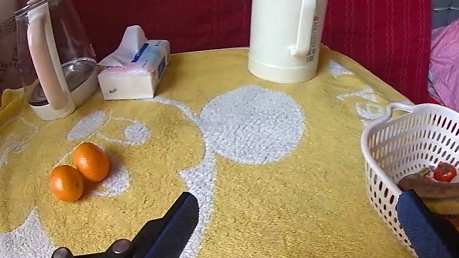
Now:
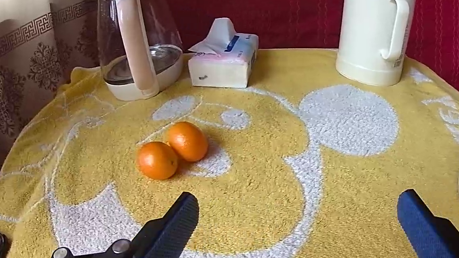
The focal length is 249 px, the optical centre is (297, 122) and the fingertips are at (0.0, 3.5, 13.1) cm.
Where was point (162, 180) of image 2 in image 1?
[73, 202]
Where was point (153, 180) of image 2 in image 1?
[66, 203]
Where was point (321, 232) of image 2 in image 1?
[210, 250]
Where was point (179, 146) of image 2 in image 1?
[83, 168]
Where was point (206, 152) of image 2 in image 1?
[108, 171]
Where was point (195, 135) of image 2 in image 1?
[95, 156]
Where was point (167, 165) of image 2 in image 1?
[73, 188]
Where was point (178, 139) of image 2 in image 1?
[81, 161]
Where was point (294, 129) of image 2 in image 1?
[191, 140]
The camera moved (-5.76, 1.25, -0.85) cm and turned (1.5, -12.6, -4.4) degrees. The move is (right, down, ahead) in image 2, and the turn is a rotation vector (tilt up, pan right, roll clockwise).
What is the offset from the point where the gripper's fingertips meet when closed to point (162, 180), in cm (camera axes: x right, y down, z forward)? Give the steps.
Match in image 1: (73, 202)
Lens distortion: too large to triangulate
Depth ~ 21.7 cm
Right of the camera ~ -13.4 cm
Down from the camera ~ 5.8 cm
Offset = (right, down, depth) - fingertips = (-13.4, 5.8, 21.7) - (0.0, 3.5, 13.1) = (-13.4, 2.3, 8.6) cm
Between the fingers? no
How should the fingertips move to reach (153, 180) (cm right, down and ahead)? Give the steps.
Match in image 1: (66, 203)
Lens distortion: too large to triangulate
Depth ~ 21.6 cm
Right of the camera ~ -14.6 cm
Down from the camera ~ 5.9 cm
Offset = (right, down, depth) - fingertips = (-14.6, 5.9, 21.6) - (0.0, 3.5, 13.1) = (-14.6, 2.4, 8.5) cm
Between the fingers? no
